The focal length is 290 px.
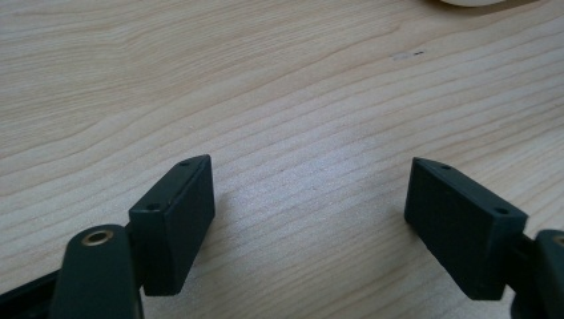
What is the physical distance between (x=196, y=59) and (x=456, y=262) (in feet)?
0.447

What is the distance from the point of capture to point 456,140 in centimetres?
12.2

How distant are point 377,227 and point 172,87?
0.109 meters

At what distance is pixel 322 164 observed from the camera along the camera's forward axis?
0.384 ft

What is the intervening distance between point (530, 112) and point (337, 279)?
0.384 feet

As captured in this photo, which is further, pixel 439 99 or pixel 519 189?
pixel 439 99

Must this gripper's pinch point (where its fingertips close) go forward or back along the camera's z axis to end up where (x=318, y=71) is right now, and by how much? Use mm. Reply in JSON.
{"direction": "forward", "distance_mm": 28}

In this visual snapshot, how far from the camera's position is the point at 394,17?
0.162 m

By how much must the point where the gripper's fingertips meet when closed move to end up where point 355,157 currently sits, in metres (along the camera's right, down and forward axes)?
(0.021, -0.008, 0.005)

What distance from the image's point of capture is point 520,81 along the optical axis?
138 mm

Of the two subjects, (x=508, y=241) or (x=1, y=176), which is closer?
(x=508, y=241)

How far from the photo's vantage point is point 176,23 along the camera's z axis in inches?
6.19

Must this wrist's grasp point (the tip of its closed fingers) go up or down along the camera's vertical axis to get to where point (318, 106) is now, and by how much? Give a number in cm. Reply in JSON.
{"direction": "up", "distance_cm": 3.1}

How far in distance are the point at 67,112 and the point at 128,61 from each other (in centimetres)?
3.7

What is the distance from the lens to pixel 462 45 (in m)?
0.151

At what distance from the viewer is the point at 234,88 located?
0.444 feet

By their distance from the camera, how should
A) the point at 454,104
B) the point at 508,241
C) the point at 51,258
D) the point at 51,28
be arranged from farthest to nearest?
the point at 51,28 → the point at 454,104 → the point at 51,258 → the point at 508,241

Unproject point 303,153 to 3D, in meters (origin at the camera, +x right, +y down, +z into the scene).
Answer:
(0.009, -0.003, 0.119)

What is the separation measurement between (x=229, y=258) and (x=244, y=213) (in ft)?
0.055

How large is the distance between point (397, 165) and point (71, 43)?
172mm

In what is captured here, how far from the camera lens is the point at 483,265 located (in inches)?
2.36

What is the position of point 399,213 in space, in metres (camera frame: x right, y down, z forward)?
(0.044, 0.020, 0.107)

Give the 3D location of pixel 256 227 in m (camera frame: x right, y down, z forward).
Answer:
(-0.009, 0.025, 0.104)

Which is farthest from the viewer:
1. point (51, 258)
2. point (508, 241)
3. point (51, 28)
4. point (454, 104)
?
point (51, 28)

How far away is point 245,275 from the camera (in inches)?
3.81

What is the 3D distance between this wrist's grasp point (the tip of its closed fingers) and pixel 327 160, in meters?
0.012

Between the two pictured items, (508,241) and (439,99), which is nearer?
(508,241)
